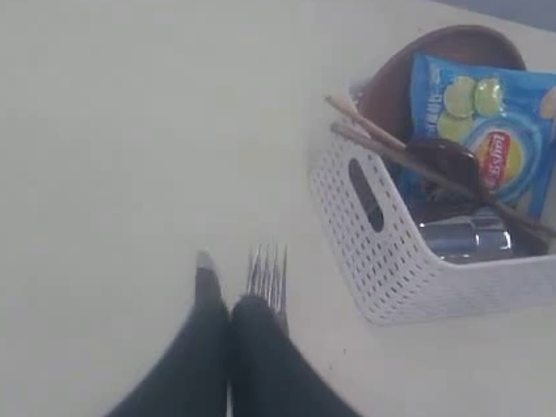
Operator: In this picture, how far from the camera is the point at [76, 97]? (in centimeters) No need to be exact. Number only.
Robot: 46
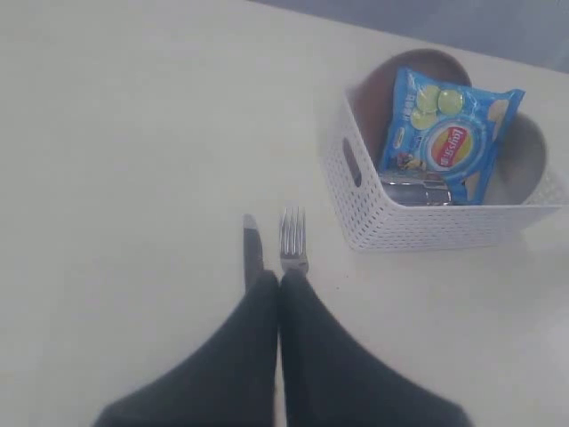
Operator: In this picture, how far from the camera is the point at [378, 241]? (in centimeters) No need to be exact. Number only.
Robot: 40
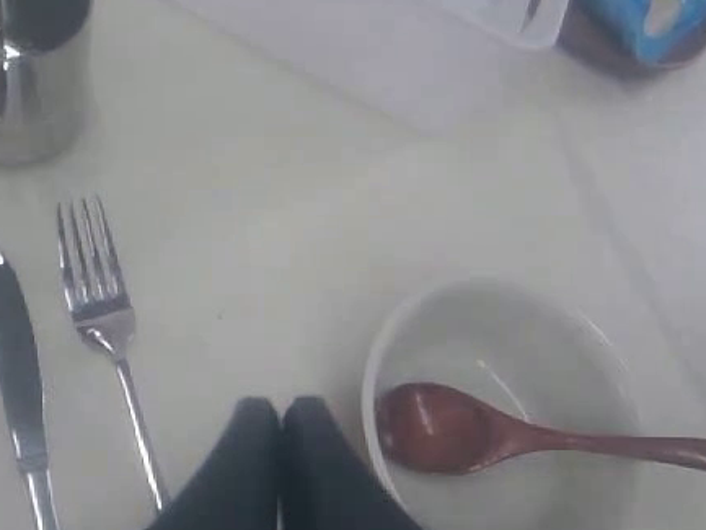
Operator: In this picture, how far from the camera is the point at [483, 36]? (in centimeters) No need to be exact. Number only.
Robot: 38
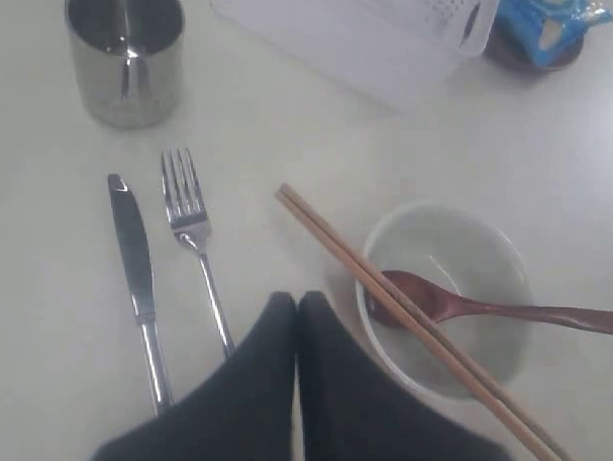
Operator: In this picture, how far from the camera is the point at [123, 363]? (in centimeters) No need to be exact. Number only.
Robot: 30
